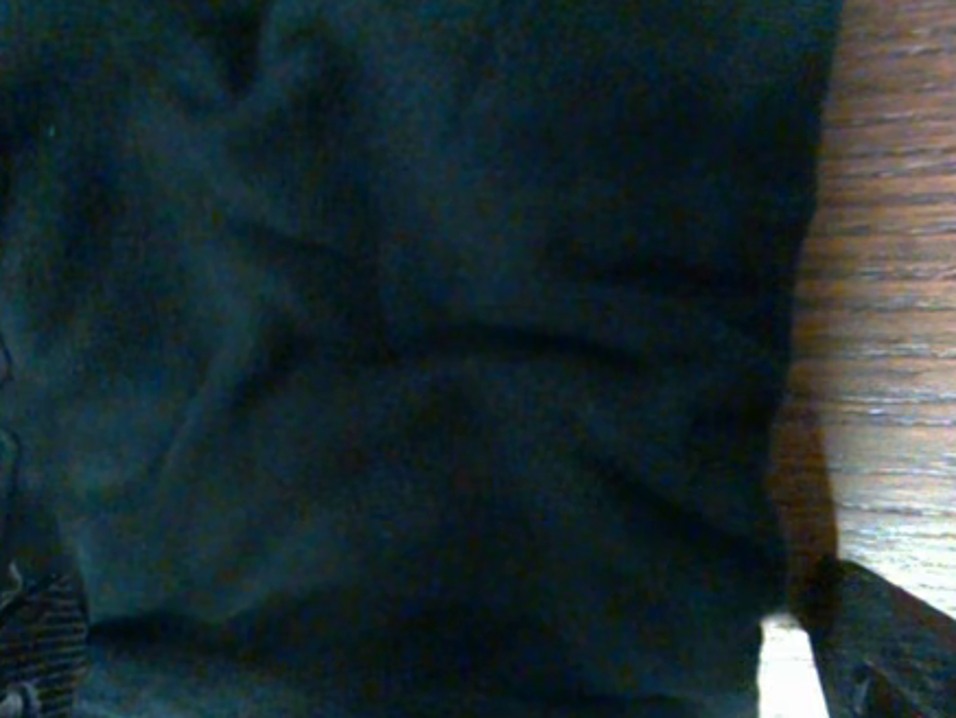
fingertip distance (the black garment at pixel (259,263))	51 millimetres
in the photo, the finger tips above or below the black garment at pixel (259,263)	below
